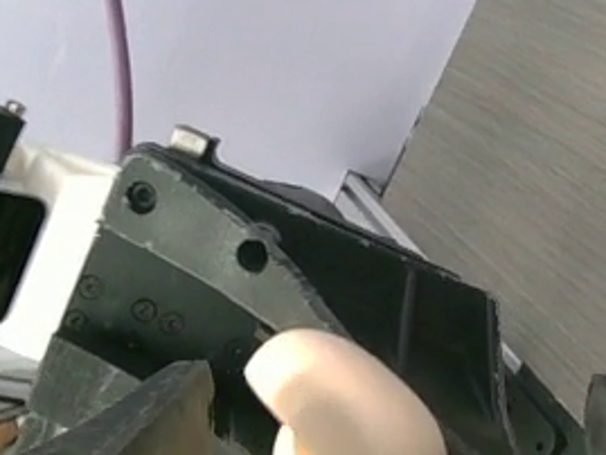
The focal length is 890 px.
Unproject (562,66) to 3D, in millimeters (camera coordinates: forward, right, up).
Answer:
(616, 184, 114)

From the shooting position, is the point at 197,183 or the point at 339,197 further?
the point at 339,197

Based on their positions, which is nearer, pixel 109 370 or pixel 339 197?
pixel 109 370

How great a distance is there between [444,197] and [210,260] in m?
0.514

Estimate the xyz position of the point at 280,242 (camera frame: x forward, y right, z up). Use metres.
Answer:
(0.224, -0.005, -0.004)

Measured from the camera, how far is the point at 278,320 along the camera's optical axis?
199 millimetres

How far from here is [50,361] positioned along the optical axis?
0.745 ft

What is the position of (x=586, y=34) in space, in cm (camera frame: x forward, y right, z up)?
(60.1, 19.7, 13.4)

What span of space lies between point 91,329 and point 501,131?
48.0 centimetres

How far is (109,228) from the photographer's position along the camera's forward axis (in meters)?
0.222

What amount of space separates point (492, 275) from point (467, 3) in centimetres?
30.8

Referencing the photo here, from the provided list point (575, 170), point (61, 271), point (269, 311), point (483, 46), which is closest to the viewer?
point (269, 311)

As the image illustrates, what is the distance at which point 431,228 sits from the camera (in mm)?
712

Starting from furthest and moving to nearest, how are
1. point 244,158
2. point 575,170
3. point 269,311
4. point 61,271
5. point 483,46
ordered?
point 244,158, point 483,46, point 575,170, point 61,271, point 269,311

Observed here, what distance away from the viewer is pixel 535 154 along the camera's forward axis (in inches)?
24.30

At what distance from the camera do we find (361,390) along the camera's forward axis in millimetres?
152

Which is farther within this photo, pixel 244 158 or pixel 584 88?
pixel 244 158

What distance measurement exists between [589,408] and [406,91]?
28.37 inches

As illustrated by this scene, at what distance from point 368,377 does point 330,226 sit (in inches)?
3.15

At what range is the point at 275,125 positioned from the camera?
0.813 meters

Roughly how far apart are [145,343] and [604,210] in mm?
382

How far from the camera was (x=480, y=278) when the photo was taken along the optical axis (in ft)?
2.087

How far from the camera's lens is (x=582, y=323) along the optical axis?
53.1 cm
